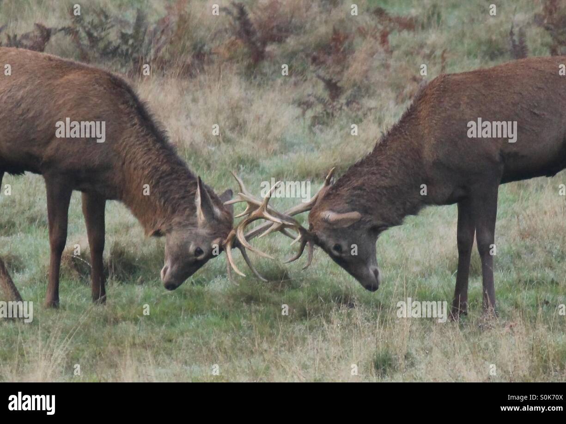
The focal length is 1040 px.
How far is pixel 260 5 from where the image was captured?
57.0 ft

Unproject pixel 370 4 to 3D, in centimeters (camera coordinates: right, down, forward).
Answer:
(155, -367, 1839)

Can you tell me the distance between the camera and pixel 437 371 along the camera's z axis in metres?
7.52

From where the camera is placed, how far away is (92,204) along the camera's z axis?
9708 mm

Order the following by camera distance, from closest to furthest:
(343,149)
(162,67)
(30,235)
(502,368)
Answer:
(502,368), (30,235), (343,149), (162,67)

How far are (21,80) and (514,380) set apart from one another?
5.05 metres

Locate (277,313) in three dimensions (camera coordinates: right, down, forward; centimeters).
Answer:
(-5, 90, 920)

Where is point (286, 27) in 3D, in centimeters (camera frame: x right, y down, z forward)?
(5, -300, 1692)

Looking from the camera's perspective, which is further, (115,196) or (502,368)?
(115,196)

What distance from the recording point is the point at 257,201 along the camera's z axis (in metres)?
8.99

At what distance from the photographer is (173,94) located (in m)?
14.5

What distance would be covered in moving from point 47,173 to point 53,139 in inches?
12.4

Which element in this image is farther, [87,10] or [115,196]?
[87,10]

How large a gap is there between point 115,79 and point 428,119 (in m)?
2.87

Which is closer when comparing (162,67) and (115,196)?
(115,196)

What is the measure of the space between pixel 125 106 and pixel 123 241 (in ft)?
5.78

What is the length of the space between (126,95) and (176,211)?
1195 mm

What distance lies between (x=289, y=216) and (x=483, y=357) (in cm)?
224

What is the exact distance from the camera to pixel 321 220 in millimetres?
9062

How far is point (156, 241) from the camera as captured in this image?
1061 cm

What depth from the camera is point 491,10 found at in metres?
15.3

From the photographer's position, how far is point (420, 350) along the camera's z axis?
8.15 meters

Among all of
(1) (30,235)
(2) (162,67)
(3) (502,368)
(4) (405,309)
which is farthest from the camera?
(2) (162,67)
